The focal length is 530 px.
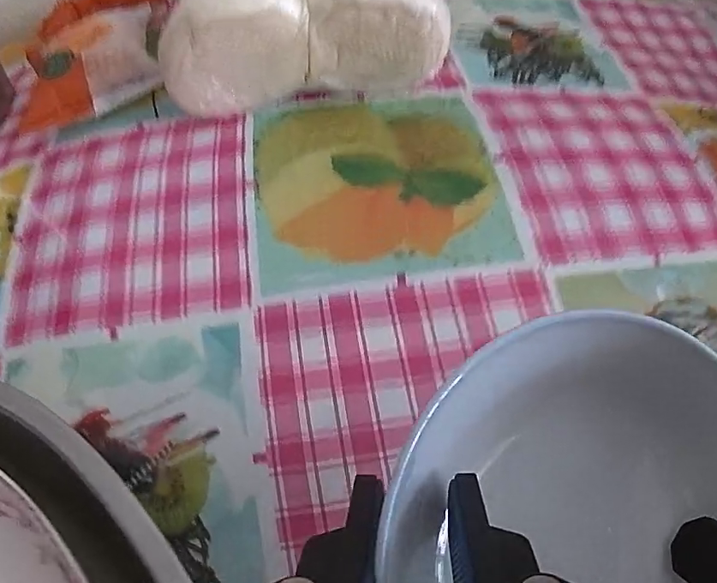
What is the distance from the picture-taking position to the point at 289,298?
8.33 inches

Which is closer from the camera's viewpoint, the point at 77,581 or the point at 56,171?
the point at 77,581

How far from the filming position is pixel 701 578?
10.6 cm

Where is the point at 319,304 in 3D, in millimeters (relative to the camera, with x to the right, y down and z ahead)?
(-15, 5, 210)

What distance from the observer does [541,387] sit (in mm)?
129

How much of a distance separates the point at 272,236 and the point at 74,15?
9.22 inches

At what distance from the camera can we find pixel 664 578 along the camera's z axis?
0.117 meters

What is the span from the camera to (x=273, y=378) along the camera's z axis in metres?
0.194

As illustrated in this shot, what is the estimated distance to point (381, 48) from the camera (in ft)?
0.796

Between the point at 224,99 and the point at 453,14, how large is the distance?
18.0 cm

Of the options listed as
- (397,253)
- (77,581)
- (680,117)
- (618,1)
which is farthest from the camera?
(618,1)

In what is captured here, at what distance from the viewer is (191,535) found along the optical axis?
0.541 ft

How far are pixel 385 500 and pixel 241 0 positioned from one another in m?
0.218

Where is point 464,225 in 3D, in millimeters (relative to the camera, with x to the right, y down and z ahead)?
(46, -30, 228)

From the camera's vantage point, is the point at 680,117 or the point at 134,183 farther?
the point at 680,117

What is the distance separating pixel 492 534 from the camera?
9.1 centimetres

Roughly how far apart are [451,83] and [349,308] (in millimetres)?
157

